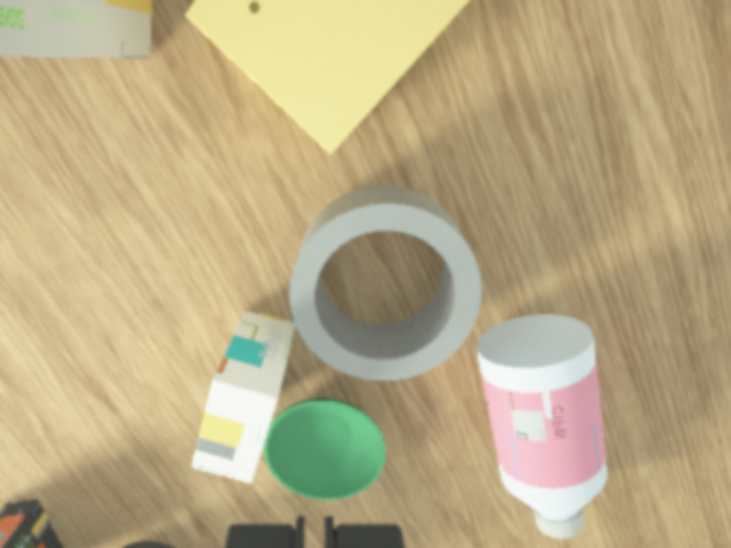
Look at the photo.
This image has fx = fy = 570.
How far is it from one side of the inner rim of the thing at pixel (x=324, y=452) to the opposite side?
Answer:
3.1 in
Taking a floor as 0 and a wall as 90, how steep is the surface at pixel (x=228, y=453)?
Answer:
0 deg
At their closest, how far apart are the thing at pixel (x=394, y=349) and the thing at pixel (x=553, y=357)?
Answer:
0.7 in
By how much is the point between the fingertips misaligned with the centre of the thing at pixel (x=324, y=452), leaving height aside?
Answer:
6.6 in
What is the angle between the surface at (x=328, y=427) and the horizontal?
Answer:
0 deg
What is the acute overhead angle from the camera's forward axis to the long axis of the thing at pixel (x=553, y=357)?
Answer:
12 deg
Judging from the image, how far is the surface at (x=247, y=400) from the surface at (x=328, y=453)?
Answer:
5.5 in
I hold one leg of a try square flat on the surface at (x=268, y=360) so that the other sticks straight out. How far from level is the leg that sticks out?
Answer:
0 deg
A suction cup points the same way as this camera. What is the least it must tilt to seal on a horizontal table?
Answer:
20 deg
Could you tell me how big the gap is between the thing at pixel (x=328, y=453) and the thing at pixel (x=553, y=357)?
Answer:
2.7 in
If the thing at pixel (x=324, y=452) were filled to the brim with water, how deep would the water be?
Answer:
0.8 in
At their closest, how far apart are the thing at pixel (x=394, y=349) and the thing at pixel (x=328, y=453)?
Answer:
1.4 in
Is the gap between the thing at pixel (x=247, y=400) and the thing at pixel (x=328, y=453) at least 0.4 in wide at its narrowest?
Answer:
no
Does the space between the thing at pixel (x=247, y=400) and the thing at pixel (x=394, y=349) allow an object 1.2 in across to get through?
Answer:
no
